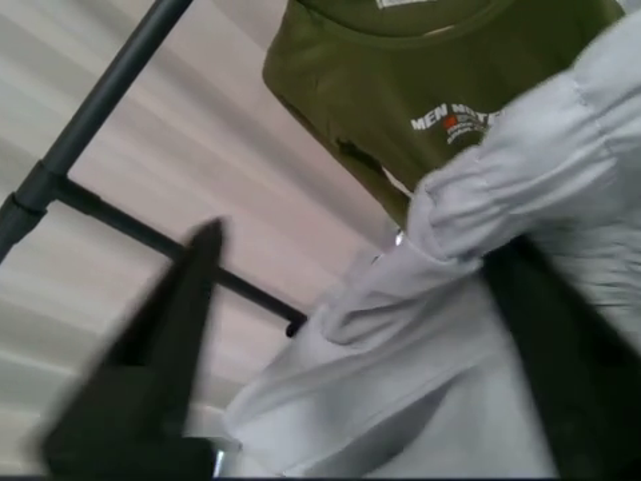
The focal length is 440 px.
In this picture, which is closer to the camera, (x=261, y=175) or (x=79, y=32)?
(x=79, y=32)

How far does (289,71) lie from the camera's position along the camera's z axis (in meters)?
0.567

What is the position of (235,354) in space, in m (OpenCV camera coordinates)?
(-0.300, 0.404, 1.523)

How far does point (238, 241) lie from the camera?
53.86 inches

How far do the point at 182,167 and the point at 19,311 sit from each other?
0.584 metres

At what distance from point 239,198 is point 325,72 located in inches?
30.84

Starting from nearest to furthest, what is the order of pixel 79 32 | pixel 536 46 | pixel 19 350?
pixel 536 46, pixel 79 32, pixel 19 350

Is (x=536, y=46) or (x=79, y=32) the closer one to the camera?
(x=536, y=46)

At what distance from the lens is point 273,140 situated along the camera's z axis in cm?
123.4

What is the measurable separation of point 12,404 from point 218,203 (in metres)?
0.817

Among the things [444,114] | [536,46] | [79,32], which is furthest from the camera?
[79,32]

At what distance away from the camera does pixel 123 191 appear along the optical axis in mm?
1150

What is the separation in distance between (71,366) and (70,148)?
42.28 inches

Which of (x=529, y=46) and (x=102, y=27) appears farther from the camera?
(x=102, y=27)

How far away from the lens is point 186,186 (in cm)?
120.8

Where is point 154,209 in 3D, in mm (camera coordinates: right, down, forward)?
(-468, -88, 1210)

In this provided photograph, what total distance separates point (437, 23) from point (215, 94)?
771 millimetres

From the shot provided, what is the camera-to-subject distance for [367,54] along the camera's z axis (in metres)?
0.512

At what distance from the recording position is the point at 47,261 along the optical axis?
3.629 feet

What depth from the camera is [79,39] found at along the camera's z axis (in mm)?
929

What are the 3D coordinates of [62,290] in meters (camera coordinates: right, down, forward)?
(-0.705, 0.137, 1.163)

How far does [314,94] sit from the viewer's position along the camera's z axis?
589mm

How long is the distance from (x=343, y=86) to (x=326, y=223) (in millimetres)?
905
